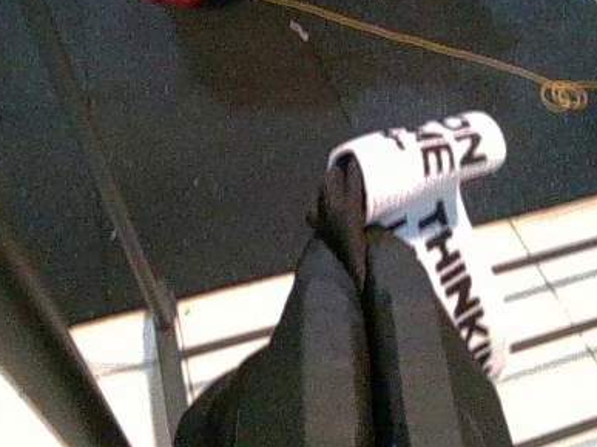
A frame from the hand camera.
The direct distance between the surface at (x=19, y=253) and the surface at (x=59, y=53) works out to 37.0 centimetres.
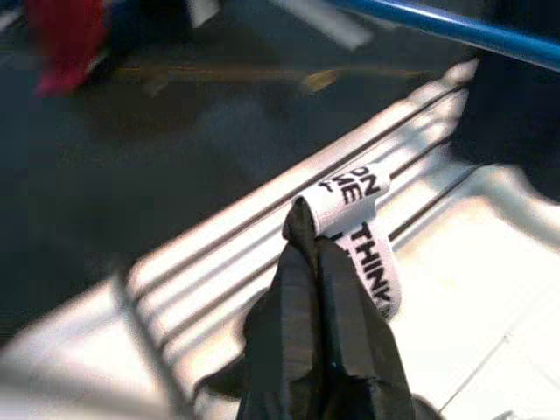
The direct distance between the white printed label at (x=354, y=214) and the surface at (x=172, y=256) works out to 77.2 centimetres.
